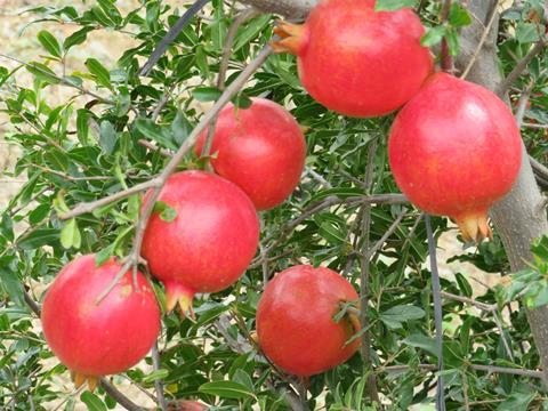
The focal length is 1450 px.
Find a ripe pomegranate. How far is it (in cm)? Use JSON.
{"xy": [456, 152], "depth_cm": 86.7}
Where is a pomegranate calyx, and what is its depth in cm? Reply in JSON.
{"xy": [475, 227], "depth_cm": 90.2}
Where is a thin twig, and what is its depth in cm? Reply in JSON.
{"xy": [364, 276], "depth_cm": 115.0}
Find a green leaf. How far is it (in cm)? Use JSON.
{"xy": [226, 389], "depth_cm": 113.6}
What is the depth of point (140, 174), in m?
1.097
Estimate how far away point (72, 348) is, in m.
0.866
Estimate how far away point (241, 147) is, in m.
0.935
